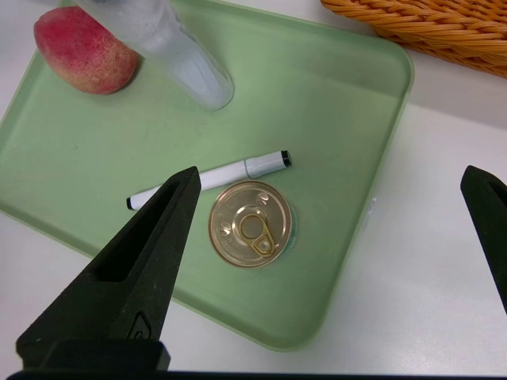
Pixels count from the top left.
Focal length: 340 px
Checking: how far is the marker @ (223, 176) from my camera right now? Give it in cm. ~29.0 cm
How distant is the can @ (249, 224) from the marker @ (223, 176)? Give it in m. ~0.056 m
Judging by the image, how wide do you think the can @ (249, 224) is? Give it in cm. ~6.7 cm
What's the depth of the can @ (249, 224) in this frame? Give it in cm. ~25.9 cm
